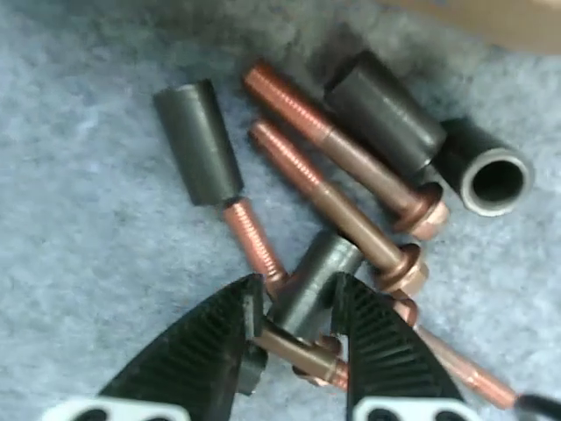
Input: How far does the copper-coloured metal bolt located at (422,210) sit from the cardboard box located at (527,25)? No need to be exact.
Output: Somewhere around 52 millimeters.
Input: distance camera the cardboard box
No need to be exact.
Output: That's 85 millimeters.
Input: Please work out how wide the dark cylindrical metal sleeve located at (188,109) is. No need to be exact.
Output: The dark cylindrical metal sleeve located at (188,109): about 16 millimeters.
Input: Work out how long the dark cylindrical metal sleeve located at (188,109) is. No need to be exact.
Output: Best guess, 34 millimeters.
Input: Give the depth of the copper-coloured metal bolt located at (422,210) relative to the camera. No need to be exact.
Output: Approximately 116 millimeters.
